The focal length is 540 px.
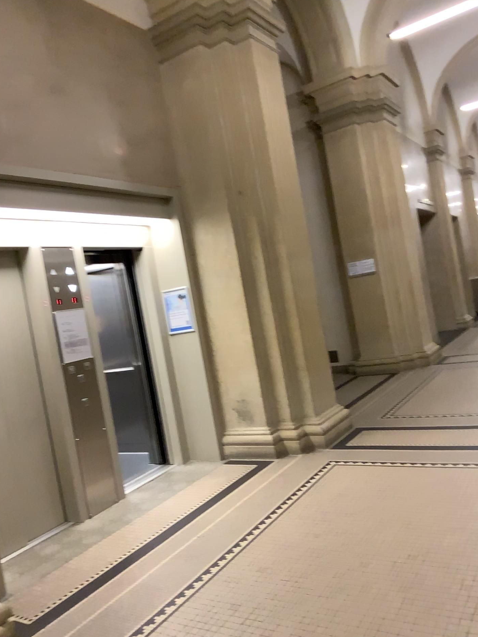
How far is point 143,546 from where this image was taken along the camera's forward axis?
352 cm

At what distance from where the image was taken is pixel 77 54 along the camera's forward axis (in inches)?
170

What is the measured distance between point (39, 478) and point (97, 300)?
1.53 metres

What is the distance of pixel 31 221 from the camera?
412 cm

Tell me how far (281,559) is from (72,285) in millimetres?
2696

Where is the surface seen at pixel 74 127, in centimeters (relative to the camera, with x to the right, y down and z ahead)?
(-128, -149, 420)

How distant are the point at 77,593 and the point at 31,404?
161 centimetres

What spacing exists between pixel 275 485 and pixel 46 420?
6.15ft

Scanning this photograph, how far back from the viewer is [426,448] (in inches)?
177

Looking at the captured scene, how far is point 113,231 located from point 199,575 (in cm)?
301

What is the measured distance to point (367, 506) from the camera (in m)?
3.56

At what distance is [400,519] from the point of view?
3288 millimetres

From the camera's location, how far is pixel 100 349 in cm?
474

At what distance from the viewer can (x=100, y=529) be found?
13.2 feet

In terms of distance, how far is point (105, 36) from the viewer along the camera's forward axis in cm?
465

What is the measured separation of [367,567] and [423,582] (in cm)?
31

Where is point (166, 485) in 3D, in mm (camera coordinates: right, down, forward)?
(-625, 1447, 4691)

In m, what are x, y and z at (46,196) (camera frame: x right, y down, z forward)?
(-1.42, -0.91, 3.99)
